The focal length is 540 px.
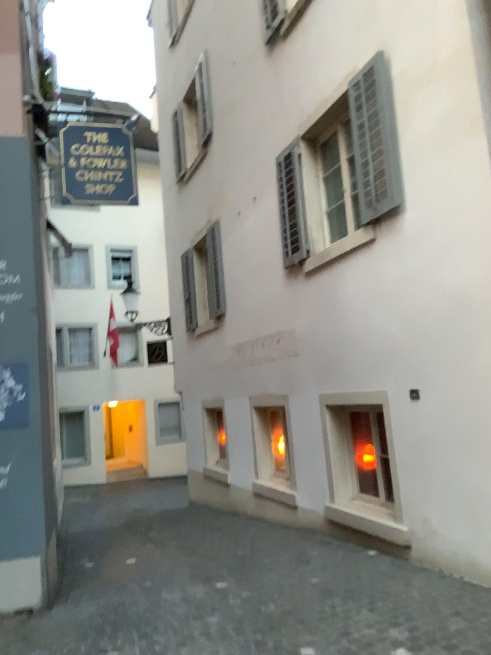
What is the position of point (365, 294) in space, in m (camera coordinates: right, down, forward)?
(1.12, -0.24, 4.97)

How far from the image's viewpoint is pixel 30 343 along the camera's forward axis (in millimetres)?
4344

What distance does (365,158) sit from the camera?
4.85m

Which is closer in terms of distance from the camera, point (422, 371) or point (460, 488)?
point (460, 488)

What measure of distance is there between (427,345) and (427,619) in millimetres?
1919

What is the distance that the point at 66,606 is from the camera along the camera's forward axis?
4.17 metres

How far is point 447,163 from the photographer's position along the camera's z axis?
13.2 ft

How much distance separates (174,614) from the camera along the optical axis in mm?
3881

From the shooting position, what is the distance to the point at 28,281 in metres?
4.43

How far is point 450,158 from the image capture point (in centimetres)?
400

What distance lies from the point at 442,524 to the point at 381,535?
2.83 ft

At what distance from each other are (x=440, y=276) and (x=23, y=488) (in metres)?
3.59

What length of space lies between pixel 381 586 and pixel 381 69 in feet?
13.7

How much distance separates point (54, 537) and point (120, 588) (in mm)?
710

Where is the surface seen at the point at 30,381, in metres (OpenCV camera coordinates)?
(-1.71, 0.49, 4.33)

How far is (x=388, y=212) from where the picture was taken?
4.63 m

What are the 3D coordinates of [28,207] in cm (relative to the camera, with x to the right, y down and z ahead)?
(-183, -96, 457)

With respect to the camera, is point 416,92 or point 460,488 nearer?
point 460,488

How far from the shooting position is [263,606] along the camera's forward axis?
3.96 meters

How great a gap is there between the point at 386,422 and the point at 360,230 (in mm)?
1764
